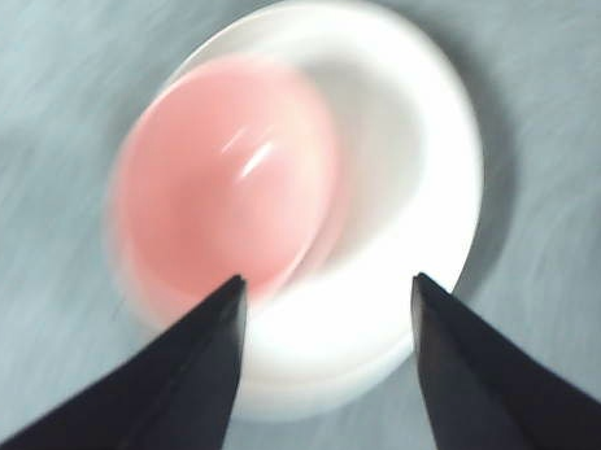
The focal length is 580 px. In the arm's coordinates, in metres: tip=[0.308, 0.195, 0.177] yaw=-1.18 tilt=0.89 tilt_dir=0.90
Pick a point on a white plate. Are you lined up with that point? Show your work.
White plate: at (331, 336)
Where the gripper would land, going straight down: (506, 340)
Offset right in the image ≈ -0.078 m
Offset up in the image ≈ 0.003 m
Image right, in the arm's axes = (cos(yaw), sin(yaw)) = (cos(-1.18), sin(-1.18)) = (0.381, -0.925)
Image up, in the arm's axes = (-sin(yaw), cos(yaw)) = (0.925, 0.381)
Move = offset right × image right + offset up × image up = -0.078 × (0.381, -0.925) + 0.003 × (0.925, 0.381) = (-0.027, 0.073) m
New position = tip + move = (0.308, 0.195) + (-0.027, 0.073) = (0.281, 0.268) m
Length of the move = √((-0.027)² + 0.073²) = 0.078 m
Lined up (within 0.02 m)? 0.078 ≥ 0.02, so no
